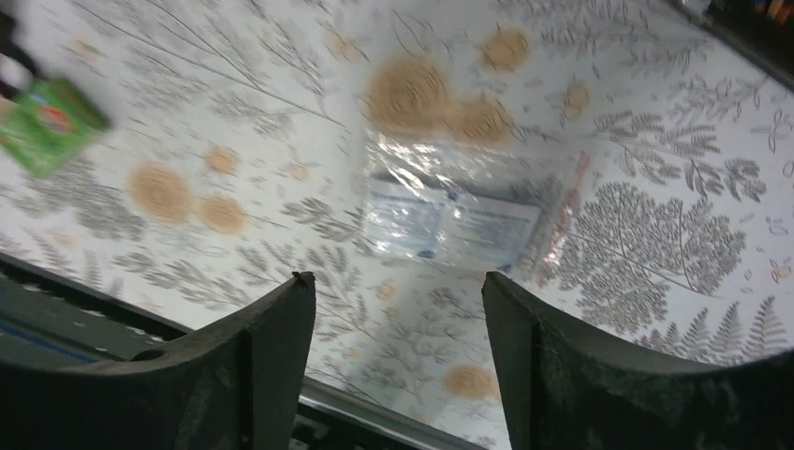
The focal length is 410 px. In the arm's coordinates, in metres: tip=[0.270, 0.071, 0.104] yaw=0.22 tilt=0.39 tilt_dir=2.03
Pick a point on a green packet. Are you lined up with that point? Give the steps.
Green packet: at (53, 124)
Where the gripper would land: (417, 178)
Error right in the image ≈ -0.203 m
Error up in the image ≈ 0.034 m
Image right, in the arm's axes = (cos(yaw), sin(yaw)) = (cos(0.22), sin(0.22)) = (0.976, 0.218)
Image up, in the arm's axes = (-sin(yaw), cos(yaw)) = (-0.218, 0.976)
Move = error right × image right + error up × image up = -0.203 × (0.976, 0.218) + 0.034 × (-0.218, 0.976) = (-0.206, -0.011) m
New position = tip + move = (0.270, 0.071) + (-0.206, -0.011) = (0.064, 0.060) m
Distance to move = √((-0.206)² + (-0.011)²) = 0.206 m
Lined up (within 0.02 m)? 0.206 ≥ 0.02, so no
